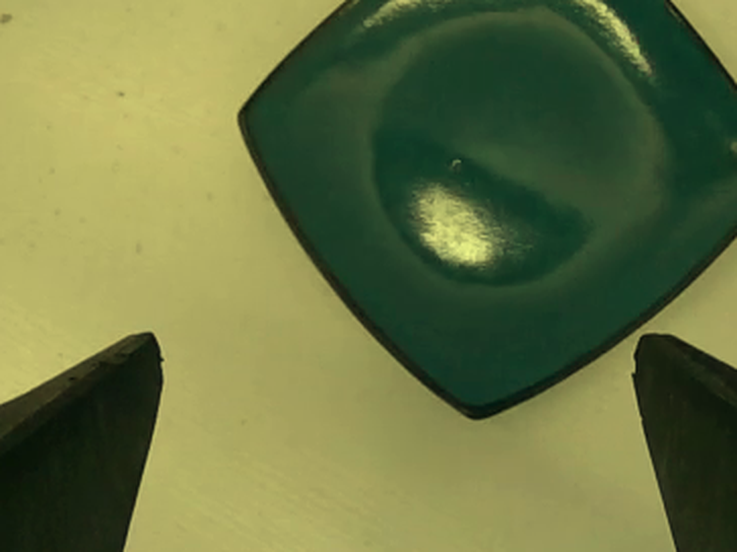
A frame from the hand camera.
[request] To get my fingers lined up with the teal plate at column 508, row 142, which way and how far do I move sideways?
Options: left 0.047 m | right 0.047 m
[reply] right 0.047 m
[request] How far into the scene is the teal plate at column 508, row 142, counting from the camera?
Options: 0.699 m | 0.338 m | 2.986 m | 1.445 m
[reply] 0.338 m
